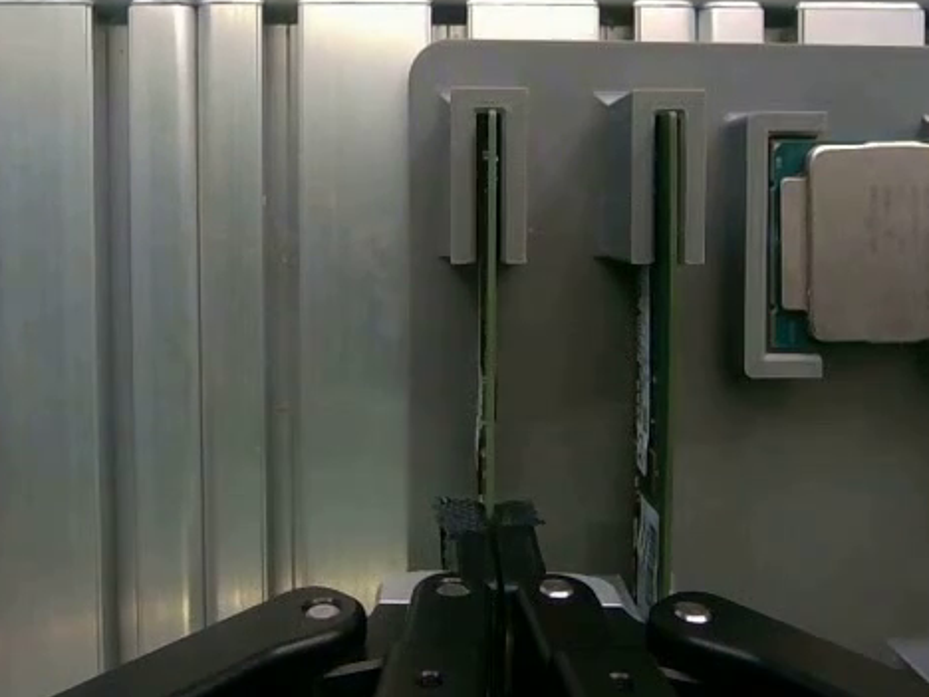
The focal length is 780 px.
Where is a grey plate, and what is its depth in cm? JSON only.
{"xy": [568, 384], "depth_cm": 17.8}
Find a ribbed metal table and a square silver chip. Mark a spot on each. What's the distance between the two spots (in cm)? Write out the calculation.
Ribbed metal table: at (116, 346), depth ≈ 18.6 cm
Square silver chip: at (892, 243), depth ≈ 16.7 cm
Gap across the image ≈ 17.6 cm
Depth gap = 18.6 − 16.7 = 1.9 cm
Total distance = √(gap across the image² + depth gap²) = √(17.6² + 1.9²) = 17.7 cm
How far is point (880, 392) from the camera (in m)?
0.181
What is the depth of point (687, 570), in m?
0.181
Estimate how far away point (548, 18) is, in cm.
18.5
